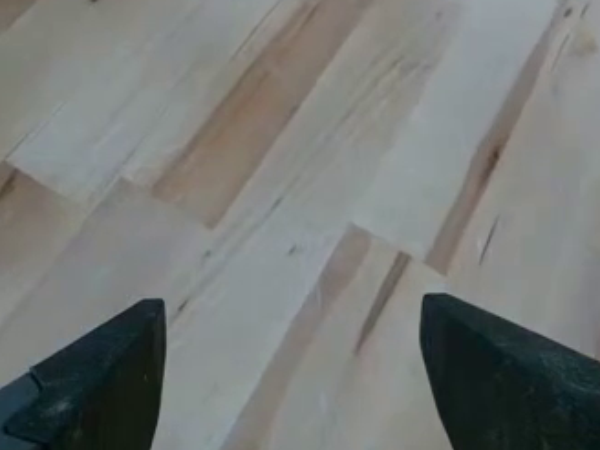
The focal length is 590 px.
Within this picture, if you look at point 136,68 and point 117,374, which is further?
point 136,68

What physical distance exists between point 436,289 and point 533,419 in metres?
0.165

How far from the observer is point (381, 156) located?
0.857ft

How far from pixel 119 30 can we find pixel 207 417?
0.175 m

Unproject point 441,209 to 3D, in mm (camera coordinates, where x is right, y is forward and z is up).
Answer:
(58, 256, 7)

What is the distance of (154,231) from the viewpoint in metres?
0.225

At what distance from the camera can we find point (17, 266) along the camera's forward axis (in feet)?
0.683

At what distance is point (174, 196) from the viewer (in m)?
0.233

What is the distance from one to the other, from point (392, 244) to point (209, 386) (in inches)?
3.64

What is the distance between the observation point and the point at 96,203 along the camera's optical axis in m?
0.225

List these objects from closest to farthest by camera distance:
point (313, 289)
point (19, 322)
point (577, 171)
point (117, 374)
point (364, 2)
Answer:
point (117, 374) → point (19, 322) → point (313, 289) → point (577, 171) → point (364, 2)

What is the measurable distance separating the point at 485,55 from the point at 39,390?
0.921 feet

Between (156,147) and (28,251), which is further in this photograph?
(156,147)

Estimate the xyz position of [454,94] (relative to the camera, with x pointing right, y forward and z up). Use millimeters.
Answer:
(71, 284, 61)

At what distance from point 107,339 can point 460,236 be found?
193 mm

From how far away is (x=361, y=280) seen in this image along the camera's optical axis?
234 mm

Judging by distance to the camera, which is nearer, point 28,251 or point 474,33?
point 28,251

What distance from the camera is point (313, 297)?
22.7 cm

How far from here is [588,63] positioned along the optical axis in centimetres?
30.9

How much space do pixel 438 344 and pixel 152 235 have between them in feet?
0.484

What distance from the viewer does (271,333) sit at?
0.218m

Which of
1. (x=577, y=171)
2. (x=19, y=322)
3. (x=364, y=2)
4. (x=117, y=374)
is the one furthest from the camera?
(x=364, y=2)

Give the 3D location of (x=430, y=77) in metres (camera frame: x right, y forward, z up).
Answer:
(0.060, 0.286, 0.069)
